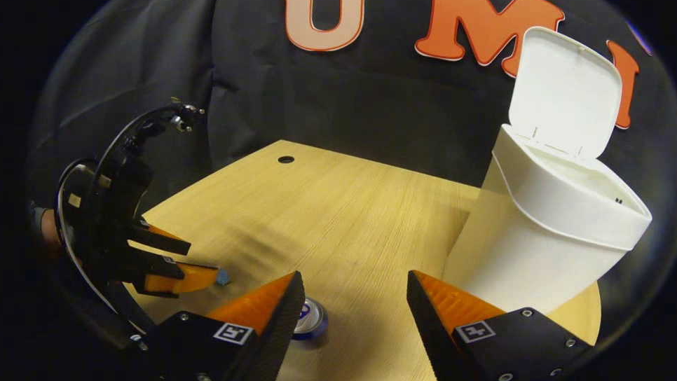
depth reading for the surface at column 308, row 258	363 mm.
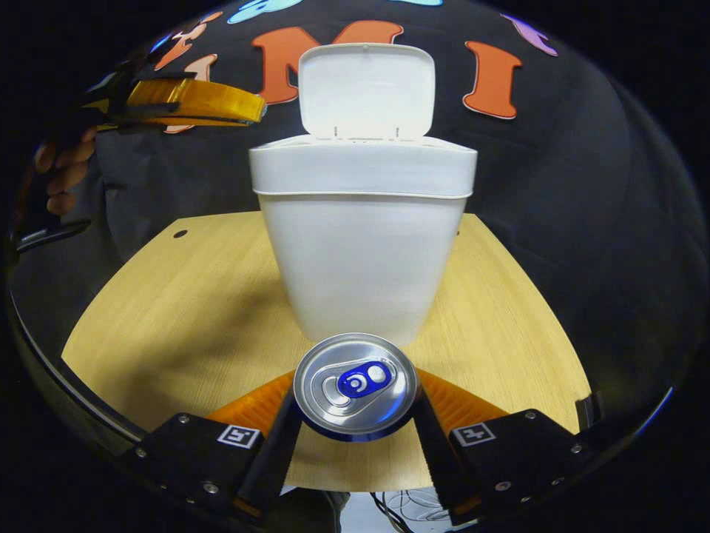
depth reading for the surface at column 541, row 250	616 mm.
